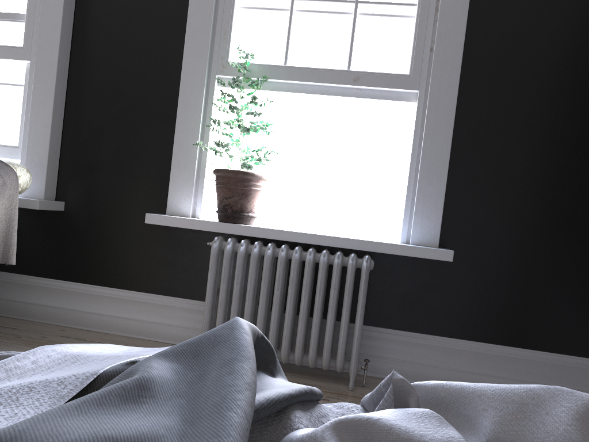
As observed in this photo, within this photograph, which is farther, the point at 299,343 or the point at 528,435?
the point at 299,343

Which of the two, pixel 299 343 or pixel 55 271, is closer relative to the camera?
pixel 299 343

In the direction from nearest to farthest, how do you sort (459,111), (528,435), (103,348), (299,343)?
(528,435), (103,348), (299,343), (459,111)

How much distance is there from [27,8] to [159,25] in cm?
97

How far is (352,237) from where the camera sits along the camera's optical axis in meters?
3.26

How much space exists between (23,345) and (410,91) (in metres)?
2.95

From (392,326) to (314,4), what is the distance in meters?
2.21

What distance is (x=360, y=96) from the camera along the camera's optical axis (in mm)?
3390

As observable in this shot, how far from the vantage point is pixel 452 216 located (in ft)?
11.0

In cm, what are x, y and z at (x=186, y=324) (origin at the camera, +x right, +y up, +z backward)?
(-77, -66, -364)

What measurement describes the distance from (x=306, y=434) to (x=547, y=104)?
10.5ft

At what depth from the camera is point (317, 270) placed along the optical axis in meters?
3.51

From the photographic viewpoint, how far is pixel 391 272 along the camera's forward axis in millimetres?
3431

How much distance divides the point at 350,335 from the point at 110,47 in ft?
8.82

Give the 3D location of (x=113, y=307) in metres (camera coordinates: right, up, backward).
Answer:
(-1.32, -0.55, -3.72)

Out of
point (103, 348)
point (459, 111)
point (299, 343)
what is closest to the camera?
point (103, 348)

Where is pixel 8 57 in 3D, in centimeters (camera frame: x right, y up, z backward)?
(-209, 127, -373)

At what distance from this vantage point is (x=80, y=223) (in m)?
3.78

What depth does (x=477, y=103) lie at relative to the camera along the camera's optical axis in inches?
131

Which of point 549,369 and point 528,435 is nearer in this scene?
point 528,435

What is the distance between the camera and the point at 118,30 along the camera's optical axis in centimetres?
371

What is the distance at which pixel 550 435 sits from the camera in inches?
26.1

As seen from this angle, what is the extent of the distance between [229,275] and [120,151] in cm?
128
